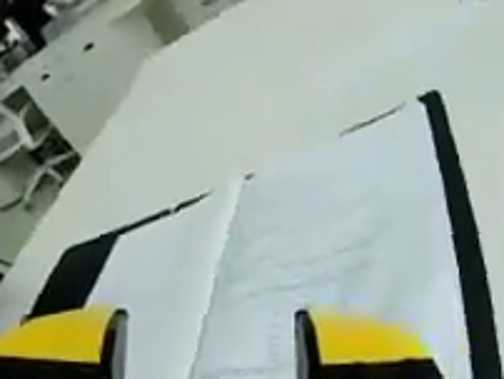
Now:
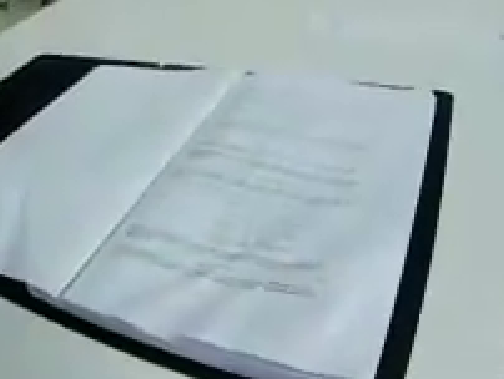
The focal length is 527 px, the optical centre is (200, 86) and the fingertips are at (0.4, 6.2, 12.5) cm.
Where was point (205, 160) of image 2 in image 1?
[242, 283]
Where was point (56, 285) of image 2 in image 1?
out of view
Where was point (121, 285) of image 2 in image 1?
out of view
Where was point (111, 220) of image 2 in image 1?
out of view
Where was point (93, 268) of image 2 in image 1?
out of view
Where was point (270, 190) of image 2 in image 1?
[308, 282]
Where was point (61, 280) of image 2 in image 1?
out of view
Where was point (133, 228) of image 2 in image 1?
[202, 377]
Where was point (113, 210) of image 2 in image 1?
[180, 368]
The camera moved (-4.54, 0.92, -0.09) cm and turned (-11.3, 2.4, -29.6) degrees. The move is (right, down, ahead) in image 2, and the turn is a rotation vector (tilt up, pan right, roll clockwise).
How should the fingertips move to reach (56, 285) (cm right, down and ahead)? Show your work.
Same point in image 1: out of view, so can't triangulate
Depth: about 29.9 cm
Right of the camera: about -8.9 cm
Down from the camera: about 12.2 cm
Offset = (right, down, depth) - fingertips = (-8.9, 12.2, 29.9) - (0.4, 6.2, 12.5) = (-9.3, 6.0, 17.4) cm
Between the fingers? no
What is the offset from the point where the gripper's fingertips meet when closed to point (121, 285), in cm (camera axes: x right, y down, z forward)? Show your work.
Same point in image 1: out of view, so can't triangulate
Depth: about 29.3 cm
Right of the camera: about -4.7 cm
Down from the camera: about 11.7 cm
Offset = (right, down, depth) - fingertips = (-4.7, 11.7, 29.3) - (0.4, 6.2, 12.5) = (-5.1, 5.5, 16.8) cm
Between the fingers? no
